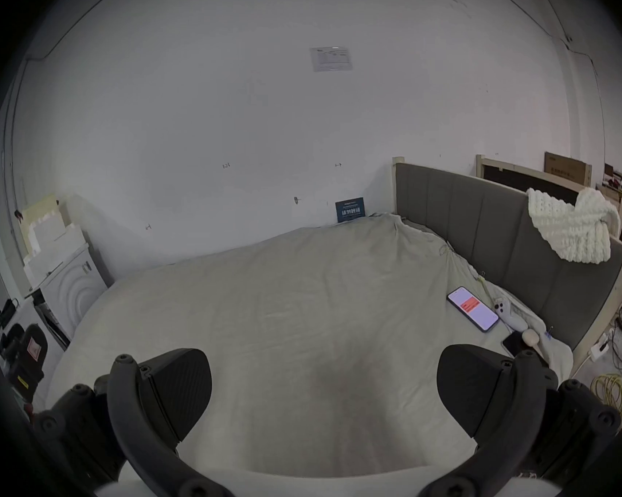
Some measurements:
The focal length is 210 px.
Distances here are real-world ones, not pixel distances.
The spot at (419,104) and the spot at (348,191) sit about 75.5 centimetres from each other.
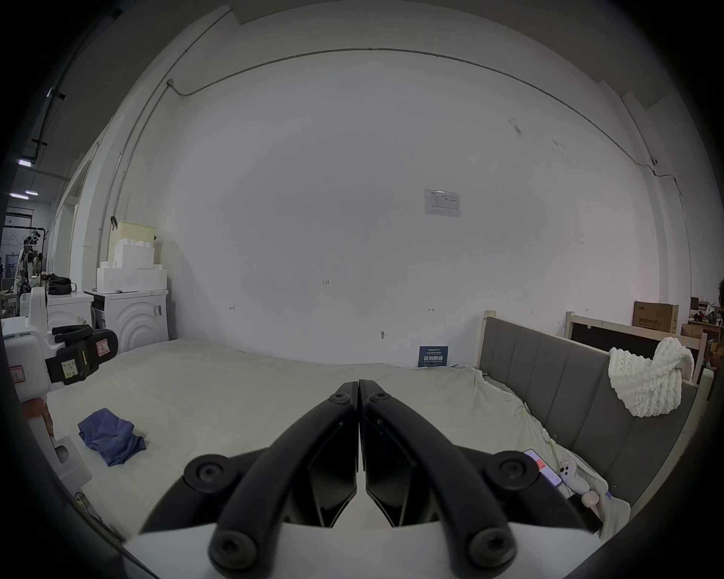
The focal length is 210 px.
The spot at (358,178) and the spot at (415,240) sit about 50.8 centimetres from each other.
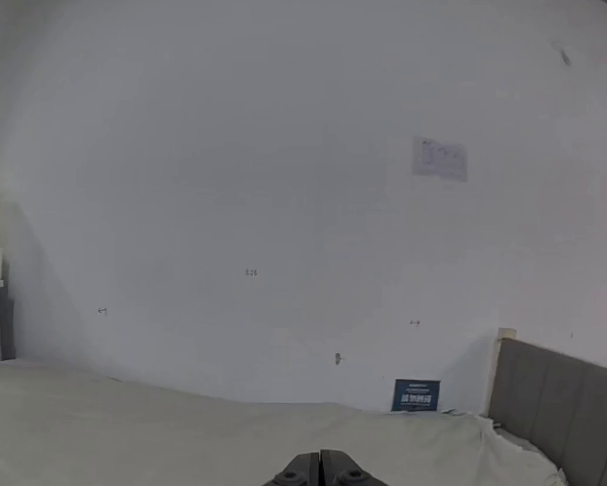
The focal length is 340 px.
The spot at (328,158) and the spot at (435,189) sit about 41.8 centimetres from each other.
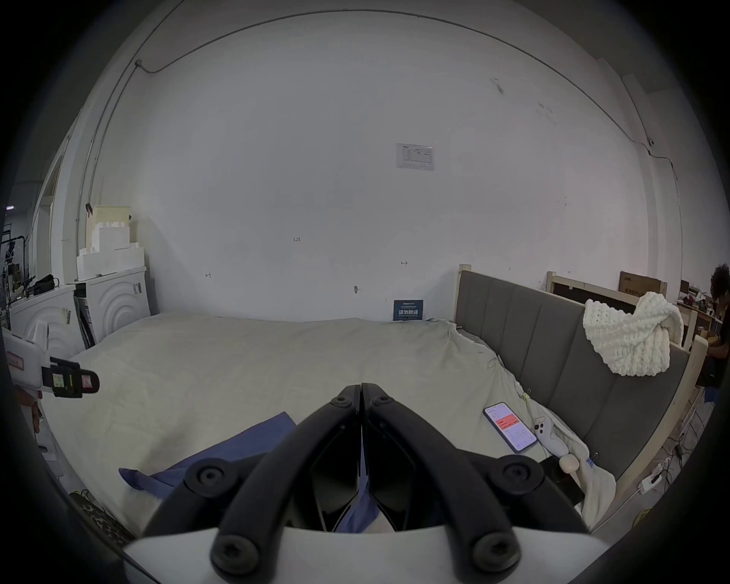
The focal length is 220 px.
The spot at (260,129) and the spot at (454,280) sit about 154.7 centimetres from each other.
